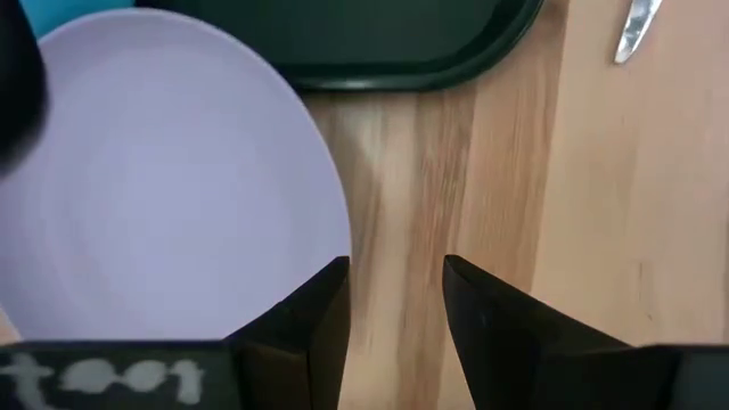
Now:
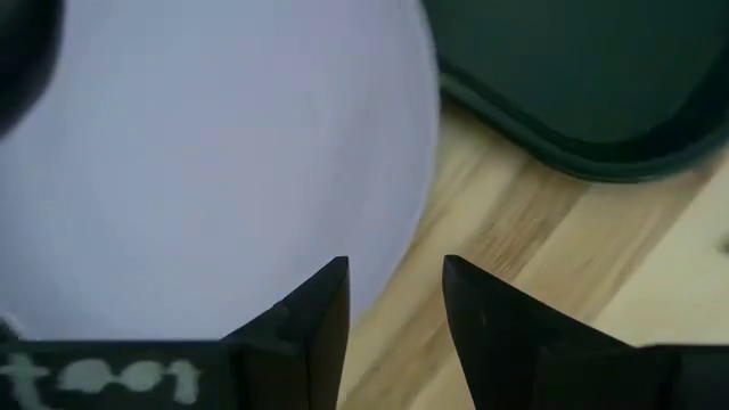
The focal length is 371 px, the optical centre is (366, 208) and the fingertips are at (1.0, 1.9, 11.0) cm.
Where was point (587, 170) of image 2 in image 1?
[463, 74]
